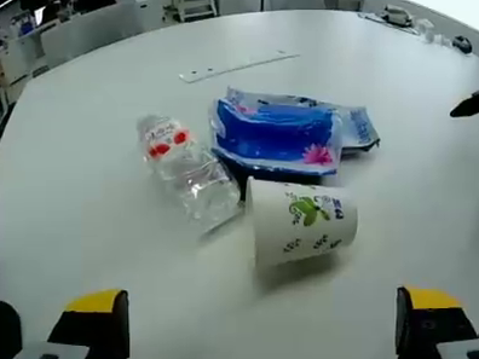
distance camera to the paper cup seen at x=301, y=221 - 177mm.
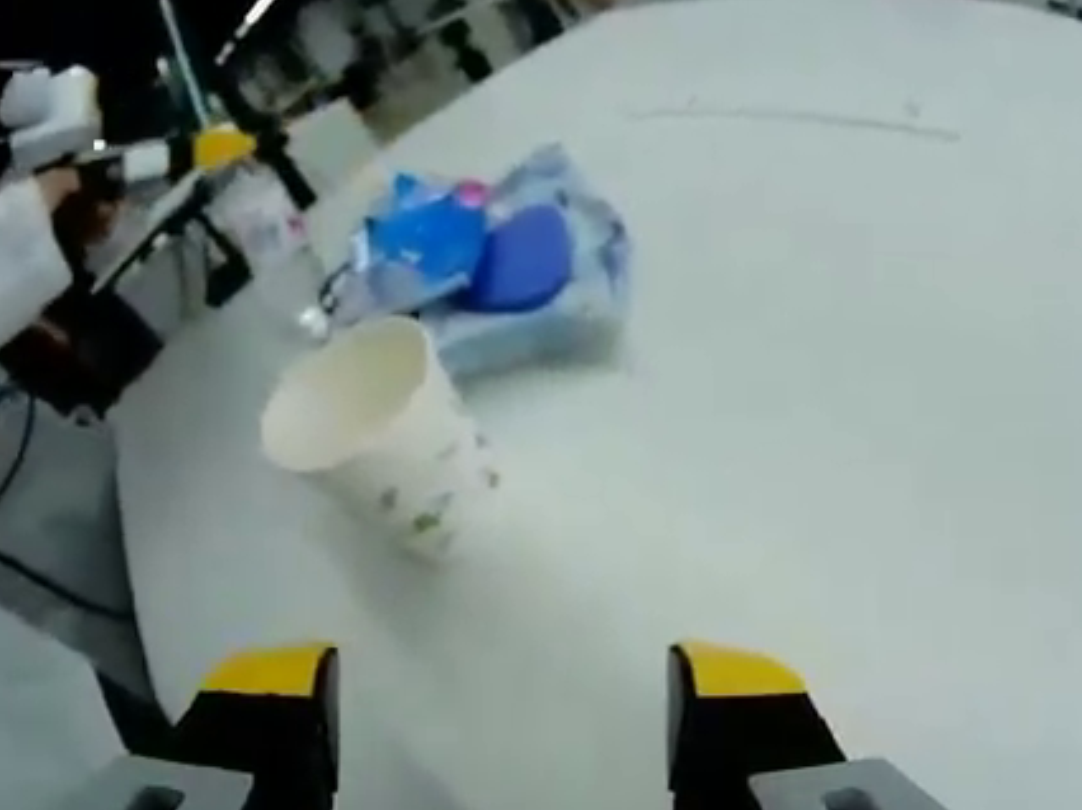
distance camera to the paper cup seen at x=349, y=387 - 203mm.
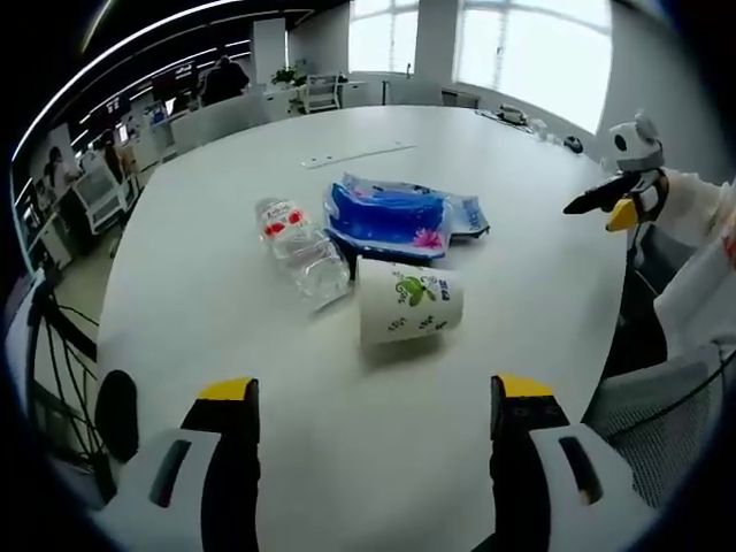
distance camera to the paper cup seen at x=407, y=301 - 171mm.
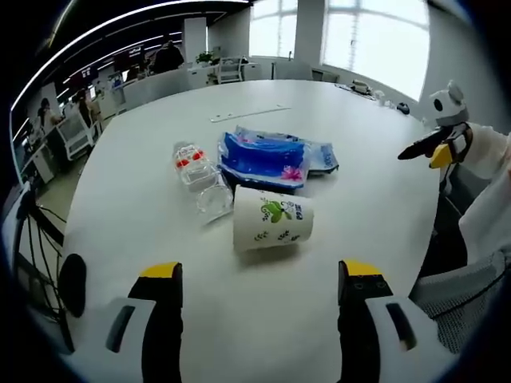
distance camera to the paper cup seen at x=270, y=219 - 159mm.
